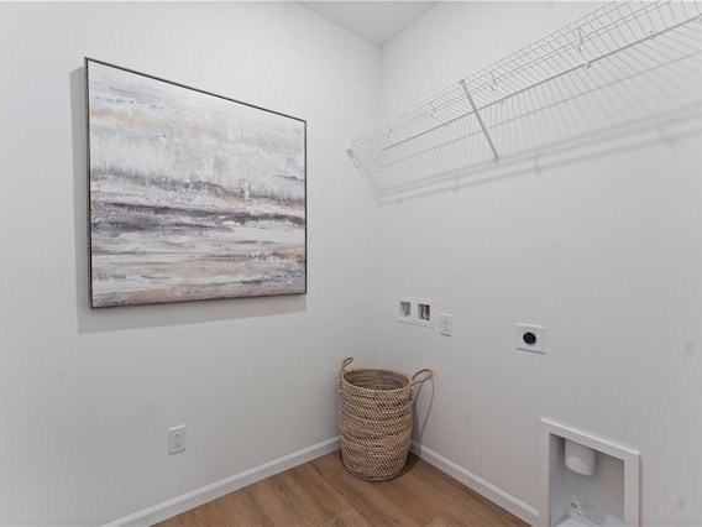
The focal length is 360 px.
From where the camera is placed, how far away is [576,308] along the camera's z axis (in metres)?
1.39

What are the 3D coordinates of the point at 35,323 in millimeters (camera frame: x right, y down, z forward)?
(-1106, 210, 1237)

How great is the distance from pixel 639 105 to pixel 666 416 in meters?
1.03

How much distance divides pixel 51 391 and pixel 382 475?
146cm

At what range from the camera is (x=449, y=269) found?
1852 mm

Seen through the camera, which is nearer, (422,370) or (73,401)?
(73,401)

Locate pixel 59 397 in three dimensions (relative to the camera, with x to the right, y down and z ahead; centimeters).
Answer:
(-106, 49, 129)

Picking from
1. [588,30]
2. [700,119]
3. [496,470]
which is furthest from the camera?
[496,470]

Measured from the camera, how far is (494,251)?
166 centimetres

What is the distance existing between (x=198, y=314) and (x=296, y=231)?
62 centimetres

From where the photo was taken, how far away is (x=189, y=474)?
158 cm

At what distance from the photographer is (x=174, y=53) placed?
59.8 inches

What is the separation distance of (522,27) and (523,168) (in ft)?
1.98

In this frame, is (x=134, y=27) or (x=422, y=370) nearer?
(x=134, y=27)

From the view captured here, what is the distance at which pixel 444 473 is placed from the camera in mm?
1870

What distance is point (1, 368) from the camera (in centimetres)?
119

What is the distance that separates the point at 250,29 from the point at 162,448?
6.42 feet

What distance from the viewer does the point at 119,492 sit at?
1.41 meters

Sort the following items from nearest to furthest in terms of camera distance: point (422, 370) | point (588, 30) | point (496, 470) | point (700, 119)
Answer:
point (700, 119) < point (588, 30) < point (496, 470) < point (422, 370)

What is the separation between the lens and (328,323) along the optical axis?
6.68 feet

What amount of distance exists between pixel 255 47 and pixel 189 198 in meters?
0.84

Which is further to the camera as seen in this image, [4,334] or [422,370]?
[422,370]

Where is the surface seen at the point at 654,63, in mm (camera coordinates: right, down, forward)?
(1002, -660, 1211)
